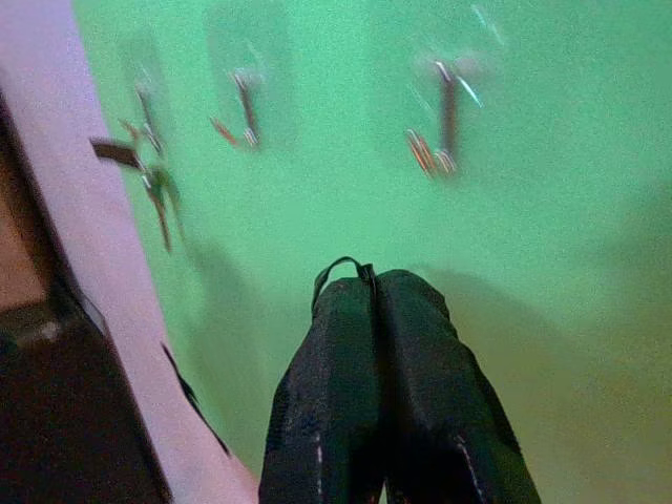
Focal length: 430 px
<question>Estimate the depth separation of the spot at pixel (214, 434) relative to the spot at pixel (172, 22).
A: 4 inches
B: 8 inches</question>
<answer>B</answer>
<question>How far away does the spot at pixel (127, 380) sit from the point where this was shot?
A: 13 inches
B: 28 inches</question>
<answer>B</answer>
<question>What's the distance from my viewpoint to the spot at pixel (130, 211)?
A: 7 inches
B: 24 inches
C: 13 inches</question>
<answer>C</answer>
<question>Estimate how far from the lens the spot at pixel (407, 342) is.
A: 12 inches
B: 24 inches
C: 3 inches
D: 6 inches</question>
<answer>C</answer>
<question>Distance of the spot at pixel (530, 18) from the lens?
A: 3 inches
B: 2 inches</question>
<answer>A</answer>
